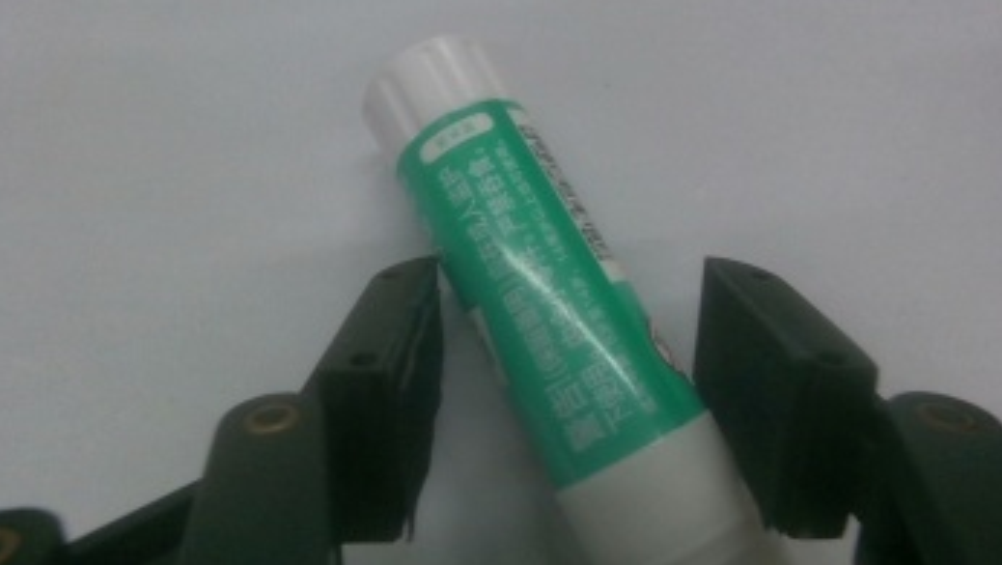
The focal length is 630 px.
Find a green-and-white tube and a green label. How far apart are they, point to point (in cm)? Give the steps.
Green-and-white tube: pixel (681, 551), depth ~ 7.9 cm
Green label: pixel (600, 395), depth ~ 8.4 cm
Gap in the image plane ~ 2.1 cm
Depth gap = 8.4 - 7.9 = 0.5 cm
Straight-line distance = sqrt(gap in the image plane**2 + depth gap**2) = sqrt(2.1**2 + 0.5**2) = 2.2 cm
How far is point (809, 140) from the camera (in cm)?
12.6
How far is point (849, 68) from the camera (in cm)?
13.3
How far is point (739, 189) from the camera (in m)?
0.122
